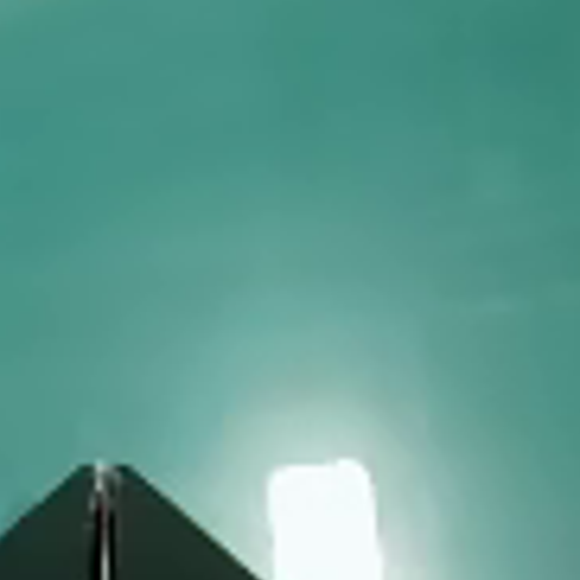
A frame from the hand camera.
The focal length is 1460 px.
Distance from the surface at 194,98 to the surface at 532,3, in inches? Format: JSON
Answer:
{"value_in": 4.0}
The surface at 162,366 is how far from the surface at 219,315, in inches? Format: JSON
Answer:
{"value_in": 0.9}
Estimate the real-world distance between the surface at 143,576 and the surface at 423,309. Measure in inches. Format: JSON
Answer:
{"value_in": 11.2}
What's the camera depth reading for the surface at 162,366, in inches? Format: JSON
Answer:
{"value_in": 17.3}
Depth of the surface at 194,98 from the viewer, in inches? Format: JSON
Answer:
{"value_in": 17.6}
